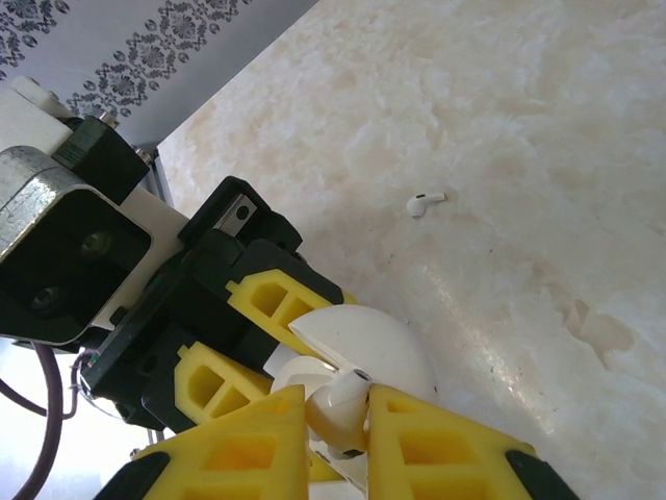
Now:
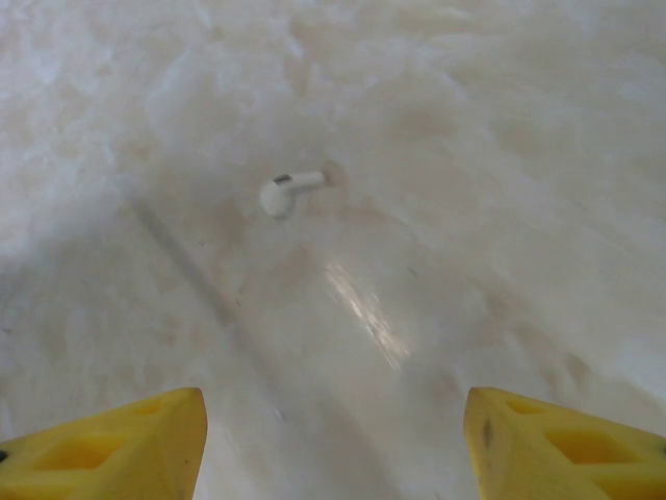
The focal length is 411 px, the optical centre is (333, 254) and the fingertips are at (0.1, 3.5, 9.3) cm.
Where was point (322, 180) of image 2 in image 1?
[443, 197]
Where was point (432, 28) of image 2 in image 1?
[519, 111]
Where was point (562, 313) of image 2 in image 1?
[577, 277]
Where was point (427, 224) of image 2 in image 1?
[502, 225]
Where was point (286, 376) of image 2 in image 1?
[413, 303]
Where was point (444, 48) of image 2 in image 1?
[526, 123]
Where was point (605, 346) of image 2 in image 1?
[601, 296]
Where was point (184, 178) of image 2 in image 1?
[363, 194]
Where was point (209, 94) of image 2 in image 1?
[381, 147]
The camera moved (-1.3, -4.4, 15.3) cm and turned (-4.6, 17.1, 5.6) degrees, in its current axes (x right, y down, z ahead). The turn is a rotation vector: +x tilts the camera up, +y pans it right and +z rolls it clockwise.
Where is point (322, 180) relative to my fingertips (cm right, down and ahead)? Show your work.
Same point in image 1: (443, 197)
Lens distortion: small, but the parallax is too slight for a reliable depth
Depth ≈ 19.7 cm
Right of the camera = (x - centre x) · depth / focal length = (322 - 333) · 19.7 / 411 = -0.5 cm
Down from the camera = (y - centre y) · depth / focal length = (180 - 254) · 19.7 / 411 = -3.5 cm
From the fingertips = (right, down, depth) - fingertips = (-0.5, -3.5, 19.7) - (0.1, 3.5, 9.3) = (-0.6, -7.0, 10.4) cm
Would closing now pinch that exact spot? no
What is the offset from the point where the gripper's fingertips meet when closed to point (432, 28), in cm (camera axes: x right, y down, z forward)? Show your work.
Same point in image 1: (519, 111)
Lens distortion: small
Corrected for the turn = (519, 111) rotated by (4.6, -17.1, -5.6) degrees = (374, 75)
Disparity in x = 374 - 432 = -58 px
Pixels from centre = 374 - 333 = 41 px
Depth = (focal length · move right - pixels from centre · move ahead) / disparity = (411 · (-1.3) - 41 · 15.3) / (-58) = (-534.3 - 627.3) / (-58) = -1161.6 / (-58) = 20.0 cm
Right of the camera = (x - centre x) · depth / focal length = (432 - 333) · 20.0 / 411 = 4.8 cm
Down from the camera = (y - centre y) · depth / focal length = (28 - 254) · 20.0 / 411 = -11.0 cm
From the fingertips = (right, down, depth) - fingertips = (4.8, -11.0, 20.0) - (0.1, 3.5, 9.3) = (4.7, -14.5, 10.7) cm
Would closing now pinch that exact spot? no
